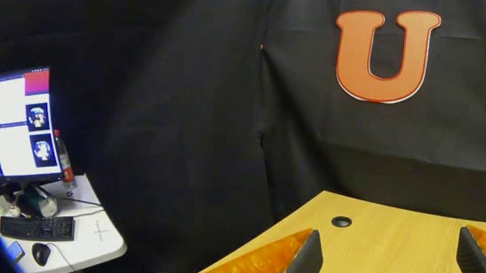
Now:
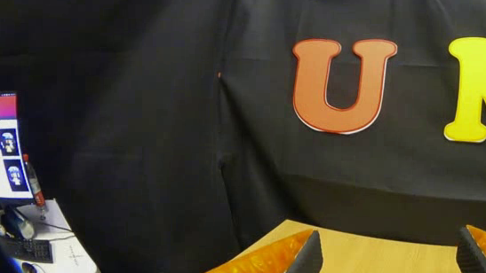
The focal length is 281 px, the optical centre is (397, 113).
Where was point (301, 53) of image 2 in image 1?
[344, 24]
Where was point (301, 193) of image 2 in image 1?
[341, 164]
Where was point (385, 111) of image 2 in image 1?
[428, 81]
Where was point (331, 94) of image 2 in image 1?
[375, 64]
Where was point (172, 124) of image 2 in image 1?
[213, 94]
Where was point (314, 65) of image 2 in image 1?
[357, 35]
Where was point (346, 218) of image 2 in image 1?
[386, 189]
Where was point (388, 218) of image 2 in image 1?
[427, 190]
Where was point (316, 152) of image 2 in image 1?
[358, 121]
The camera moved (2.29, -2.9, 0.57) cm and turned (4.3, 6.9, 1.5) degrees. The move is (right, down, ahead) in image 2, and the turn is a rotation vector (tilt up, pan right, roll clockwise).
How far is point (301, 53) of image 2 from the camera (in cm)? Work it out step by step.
Match in image 1: (344, 24)
Lens distortion: too large to triangulate
Depth by eye ≈ 70.7 cm
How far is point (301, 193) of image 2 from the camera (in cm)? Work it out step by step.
Match in image 1: (341, 164)
Lens distortion: too large to triangulate
Depth by eye ≈ 69.7 cm
